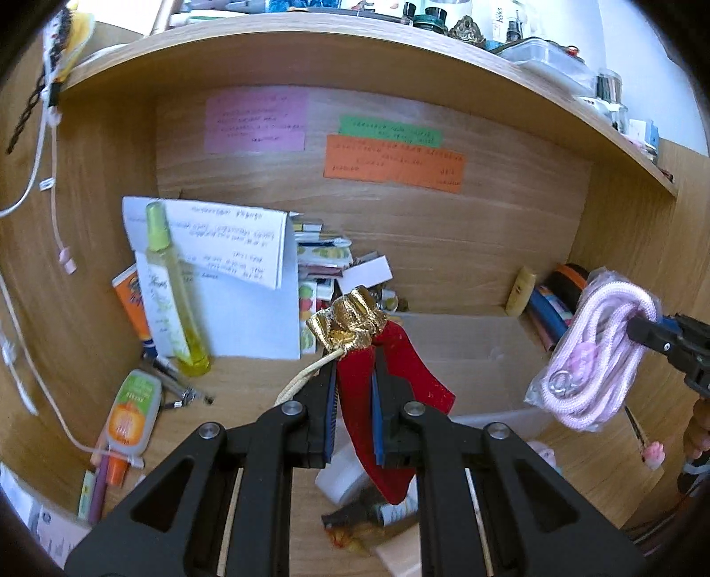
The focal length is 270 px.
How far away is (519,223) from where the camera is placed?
42.3 centimetres

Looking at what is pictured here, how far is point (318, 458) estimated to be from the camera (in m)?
0.07

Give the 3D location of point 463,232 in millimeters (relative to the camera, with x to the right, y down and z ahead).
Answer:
(180, -90, 424)

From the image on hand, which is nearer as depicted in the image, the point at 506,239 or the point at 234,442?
the point at 234,442

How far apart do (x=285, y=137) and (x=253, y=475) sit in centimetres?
37.1

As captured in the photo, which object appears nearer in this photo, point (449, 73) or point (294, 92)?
point (449, 73)

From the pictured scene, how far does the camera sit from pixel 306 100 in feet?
0.97

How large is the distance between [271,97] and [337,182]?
0.16 m

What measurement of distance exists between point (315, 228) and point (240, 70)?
0.723ft

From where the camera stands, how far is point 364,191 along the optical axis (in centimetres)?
37.5

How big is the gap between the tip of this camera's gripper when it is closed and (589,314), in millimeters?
171

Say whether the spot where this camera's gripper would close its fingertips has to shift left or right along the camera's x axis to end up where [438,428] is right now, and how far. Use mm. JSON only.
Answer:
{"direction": "right", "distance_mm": 24}

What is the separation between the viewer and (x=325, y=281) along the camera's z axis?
0.34 meters

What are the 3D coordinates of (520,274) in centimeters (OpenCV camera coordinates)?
(31.3, -2.4, 44.9)

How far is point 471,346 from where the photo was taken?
0.38 metres

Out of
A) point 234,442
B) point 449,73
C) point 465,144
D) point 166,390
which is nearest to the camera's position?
point 234,442

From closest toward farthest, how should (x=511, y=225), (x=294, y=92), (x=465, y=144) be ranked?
(x=294, y=92) → (x=465, y=144) → (x=511, y=225)

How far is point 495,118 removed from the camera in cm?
30.3

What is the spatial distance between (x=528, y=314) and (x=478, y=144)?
353 mm

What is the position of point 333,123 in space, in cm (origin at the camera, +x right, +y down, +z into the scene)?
(-2.9, -21.8, 31.7)

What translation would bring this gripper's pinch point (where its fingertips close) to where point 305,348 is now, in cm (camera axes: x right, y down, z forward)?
(-6.6, 4.9, 22.8)

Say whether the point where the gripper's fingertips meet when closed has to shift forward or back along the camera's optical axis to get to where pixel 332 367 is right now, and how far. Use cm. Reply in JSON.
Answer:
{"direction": "back", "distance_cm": 3.0}

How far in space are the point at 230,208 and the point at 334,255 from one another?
0.462 feet

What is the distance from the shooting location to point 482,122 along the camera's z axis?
324 millimetres

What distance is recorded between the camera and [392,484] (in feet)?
0.28

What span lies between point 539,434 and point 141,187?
2.069 feet

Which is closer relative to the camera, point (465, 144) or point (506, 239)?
point (465, 144)
